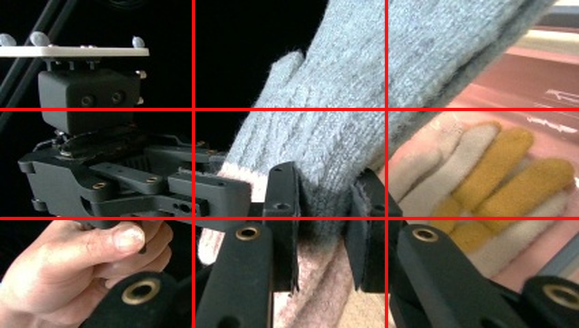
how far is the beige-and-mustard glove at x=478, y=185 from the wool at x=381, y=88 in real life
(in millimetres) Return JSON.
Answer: {"estimate_mm": 152}
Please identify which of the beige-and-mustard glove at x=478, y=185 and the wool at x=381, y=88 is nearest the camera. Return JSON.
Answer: {"estimate": "wool"}
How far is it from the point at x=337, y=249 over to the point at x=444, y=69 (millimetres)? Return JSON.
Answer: {"estimate_mm": 63}
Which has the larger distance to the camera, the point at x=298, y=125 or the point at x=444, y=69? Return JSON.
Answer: {"estimate": "point at x=298, y=125"}
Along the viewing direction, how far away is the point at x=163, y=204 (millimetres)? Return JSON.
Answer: {"estimate_mm": 141}
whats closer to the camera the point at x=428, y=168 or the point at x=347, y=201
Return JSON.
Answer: {"estimate": "point at x=347, y=201"}
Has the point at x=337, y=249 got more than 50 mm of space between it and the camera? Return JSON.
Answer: {"estimate": true}
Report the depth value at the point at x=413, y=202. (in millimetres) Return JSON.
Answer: {"estimate_mm": 219}
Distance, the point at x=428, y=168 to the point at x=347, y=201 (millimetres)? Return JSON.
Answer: {"estimate_mm": 160}
